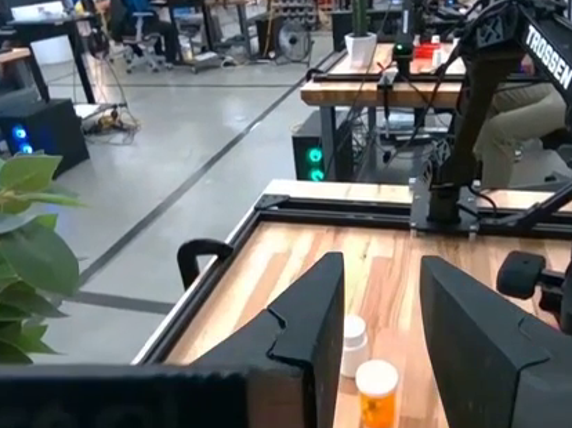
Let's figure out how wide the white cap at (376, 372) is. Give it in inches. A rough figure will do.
~2 in
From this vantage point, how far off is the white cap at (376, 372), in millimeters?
~489 mm
